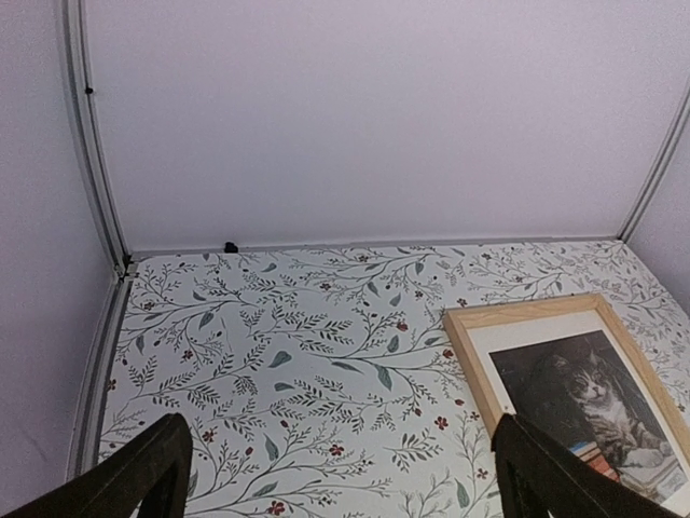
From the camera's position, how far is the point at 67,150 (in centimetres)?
38.0

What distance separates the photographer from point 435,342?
48.3 cm

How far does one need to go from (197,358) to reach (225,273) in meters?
0.155

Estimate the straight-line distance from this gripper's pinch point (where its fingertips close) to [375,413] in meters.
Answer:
0.330

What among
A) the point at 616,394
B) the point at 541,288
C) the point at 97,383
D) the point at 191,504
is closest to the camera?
the point at 191,504

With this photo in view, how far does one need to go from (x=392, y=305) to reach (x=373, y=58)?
35.2cm

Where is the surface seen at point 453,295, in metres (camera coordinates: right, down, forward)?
(0.176, 0.065, 0.559)

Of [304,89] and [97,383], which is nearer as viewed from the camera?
[97,383]

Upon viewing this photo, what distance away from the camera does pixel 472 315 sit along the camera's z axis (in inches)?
19.69

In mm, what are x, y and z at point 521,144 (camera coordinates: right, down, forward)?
(321, -196, 584)

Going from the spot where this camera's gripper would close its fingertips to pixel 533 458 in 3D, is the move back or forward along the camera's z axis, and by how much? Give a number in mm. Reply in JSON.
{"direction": "back", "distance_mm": 23}

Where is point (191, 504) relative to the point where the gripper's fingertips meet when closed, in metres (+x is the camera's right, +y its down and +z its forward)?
(-0.148, 0.195, 0.190)

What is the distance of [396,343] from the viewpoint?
47.7 cm

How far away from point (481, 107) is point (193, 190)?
46.9 centimetres

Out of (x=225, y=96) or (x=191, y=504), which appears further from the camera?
(x=225, y=96)

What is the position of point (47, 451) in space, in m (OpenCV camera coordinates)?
(-0.322, 0.216, 0.272)

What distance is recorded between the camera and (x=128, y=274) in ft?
1.734

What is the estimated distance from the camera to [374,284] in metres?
0.560

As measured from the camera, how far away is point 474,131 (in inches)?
21.75

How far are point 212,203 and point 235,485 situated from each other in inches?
15.85

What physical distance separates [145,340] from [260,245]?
0.259 meters

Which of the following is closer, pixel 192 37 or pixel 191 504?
pixel 191 504

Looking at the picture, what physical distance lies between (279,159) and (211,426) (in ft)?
1.222

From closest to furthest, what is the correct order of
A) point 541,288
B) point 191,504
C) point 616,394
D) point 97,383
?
point 191,504 → point 97,383 → point 616,394 → point 541,288

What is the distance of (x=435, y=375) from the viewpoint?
44.2 cm

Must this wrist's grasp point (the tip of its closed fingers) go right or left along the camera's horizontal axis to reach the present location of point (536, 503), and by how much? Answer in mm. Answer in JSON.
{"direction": "right", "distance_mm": 51}

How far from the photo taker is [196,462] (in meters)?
0.320
